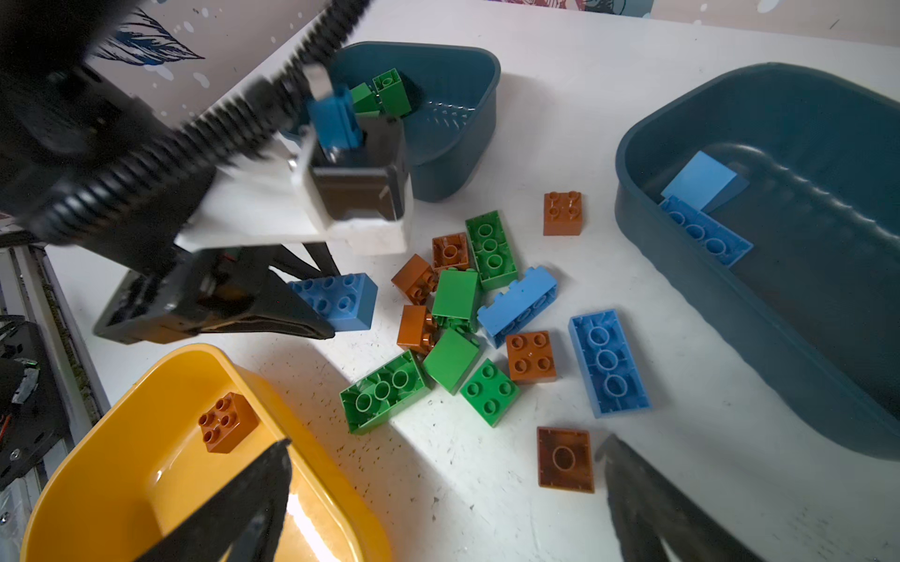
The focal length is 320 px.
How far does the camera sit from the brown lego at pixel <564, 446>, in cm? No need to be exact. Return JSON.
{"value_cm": 20}

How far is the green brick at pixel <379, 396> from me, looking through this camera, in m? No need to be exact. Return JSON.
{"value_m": 0.24}

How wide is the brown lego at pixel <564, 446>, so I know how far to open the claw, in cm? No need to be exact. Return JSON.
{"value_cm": 3}

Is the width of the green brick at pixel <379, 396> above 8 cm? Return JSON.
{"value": false}

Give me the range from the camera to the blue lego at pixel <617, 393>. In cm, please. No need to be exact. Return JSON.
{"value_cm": 21}

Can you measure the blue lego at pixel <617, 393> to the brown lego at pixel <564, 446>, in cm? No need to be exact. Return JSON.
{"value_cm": 5}

